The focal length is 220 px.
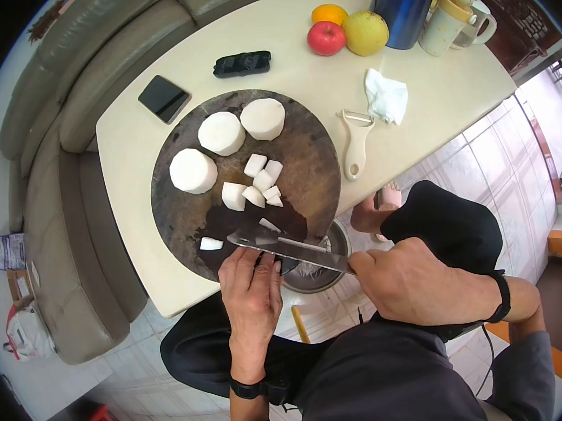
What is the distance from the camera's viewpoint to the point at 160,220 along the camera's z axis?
0.328 m

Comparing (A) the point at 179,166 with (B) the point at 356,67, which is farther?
(B) the point at 356,67

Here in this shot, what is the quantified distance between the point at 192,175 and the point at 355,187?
24.3cm

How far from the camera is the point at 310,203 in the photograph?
297mm

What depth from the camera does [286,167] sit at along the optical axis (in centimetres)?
30.3

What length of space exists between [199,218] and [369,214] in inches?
17.11

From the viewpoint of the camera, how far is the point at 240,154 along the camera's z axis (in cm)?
31.5

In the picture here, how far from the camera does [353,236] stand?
0.768 metres

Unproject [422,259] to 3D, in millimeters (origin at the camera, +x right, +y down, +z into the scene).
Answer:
(128, 43, 161)

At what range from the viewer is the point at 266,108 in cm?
26.7

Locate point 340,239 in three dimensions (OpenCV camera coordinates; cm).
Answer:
(20.4, 10.0, 72.5)

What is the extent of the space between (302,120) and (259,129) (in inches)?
3.00

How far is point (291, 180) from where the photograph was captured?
0.988ft

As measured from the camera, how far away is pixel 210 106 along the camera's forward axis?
32.8 cm

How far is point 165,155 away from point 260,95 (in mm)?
193

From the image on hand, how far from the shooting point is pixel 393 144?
1.046 ft

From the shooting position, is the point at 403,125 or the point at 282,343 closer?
the point at 403,125

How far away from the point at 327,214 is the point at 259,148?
5.52 inches

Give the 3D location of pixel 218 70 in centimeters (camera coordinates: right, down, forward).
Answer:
(-12.8, -28.1, 35.3)

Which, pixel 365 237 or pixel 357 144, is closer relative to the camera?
pixel 357 144

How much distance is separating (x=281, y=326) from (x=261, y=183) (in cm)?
72.8

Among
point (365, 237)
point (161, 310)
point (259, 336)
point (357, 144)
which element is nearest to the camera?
point (259, 336)

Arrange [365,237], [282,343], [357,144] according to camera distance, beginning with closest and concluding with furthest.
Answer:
[357,144] < [282,343] < [365,237]
